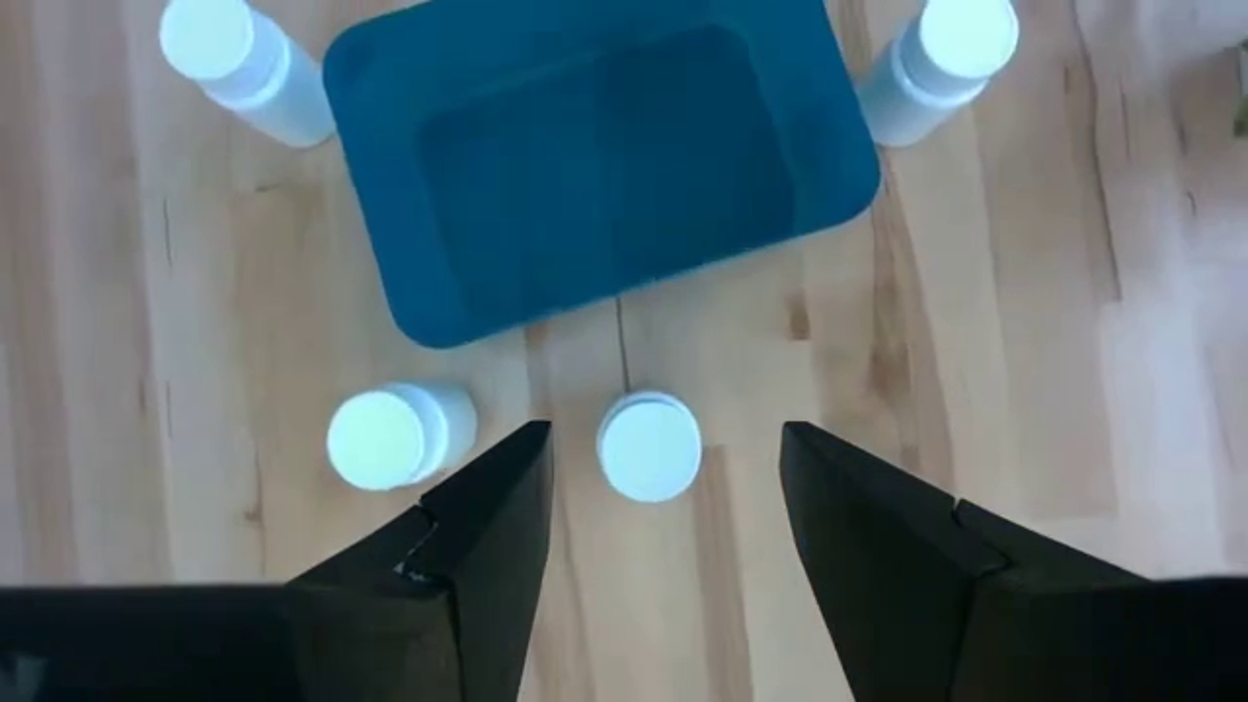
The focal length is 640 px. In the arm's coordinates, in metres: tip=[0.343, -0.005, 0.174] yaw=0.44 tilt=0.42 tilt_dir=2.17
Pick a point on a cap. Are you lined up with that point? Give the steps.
Cap: at (648, 431)
Where the gripper would land: (672, 419)
Gap right in the image ≈ -0.008 m
Gap up in the image ≈ -0.004 m
Image right, in the arm's axes = (cos(yaw), sin(yaw)) = (cos(0.44), sin(0.44)) = (0.905, 0.426)
Image up, in the arm's axes = (-sin(yaw), cos(yaw)) = (-0.426, 0.905)
Move = gap right × image right + gap up × image up = -0.008 × (0.905, 0.426) + (-0.004) × (-0.426, 0.905) = (-0.006, -0.007) m
Goal = tip + move = (0.343, -0.005) + (-0.006, -0.007) = (0.337, -0.012) m
Distance to move = √((-0.006)² + (-0.007)²) = 0.009 m
Lined up (within 0.02 m)? 0.009 < 0.02, so yes
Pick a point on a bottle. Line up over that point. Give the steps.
Bottle: at (938, 65)
Where the gripper would land: (672, 419)
Gap right in the image ≈ 0.095 m
Gap up in the image ≈ 0.128 m
Image right, in the arm's axes = (cos(yaw), sin(yaw)) = (cos(0.44), sin(0.44)) = (0.905, 0.426)
Image up, in the arm's axes = (-sin(yaw), cos(yaw)) = (-0.426, 0.905)
Move = gap right × image right + gap up × image up = 0.095 × (0.905, 0.426) + 0.128 × (-0.426, 0.905) = (0.031, 0.156) m
Goal = tip + move = (0.343, -0.005) + (0.031, 0.156) = (0.374, 0.151) m
Distance to move = √(0.031² + 0.156²) = 0.159 m
Lined up already (within 0.02 m)? 0.159 ≥ 0.02, so no
